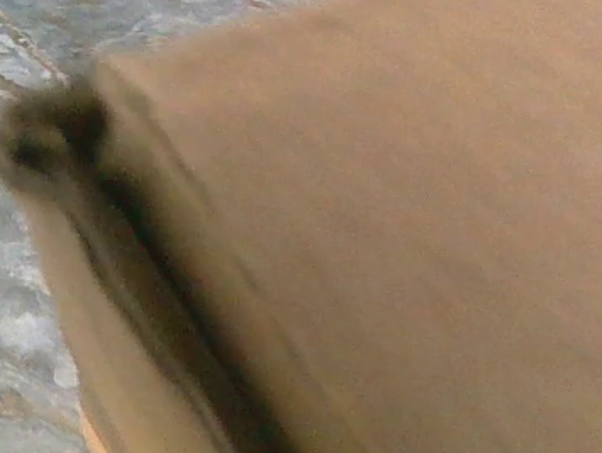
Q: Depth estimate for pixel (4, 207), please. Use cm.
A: approximately 17.7 cm
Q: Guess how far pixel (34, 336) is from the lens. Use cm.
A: approximately 16.3 cm
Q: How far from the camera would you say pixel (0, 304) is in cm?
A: approximately 16.5 cm
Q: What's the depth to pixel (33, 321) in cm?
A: approximately 16.5 cm
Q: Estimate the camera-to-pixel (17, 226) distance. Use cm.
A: approximately 17.5 cm
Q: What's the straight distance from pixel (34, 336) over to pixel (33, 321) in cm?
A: approximately 0.4 cm
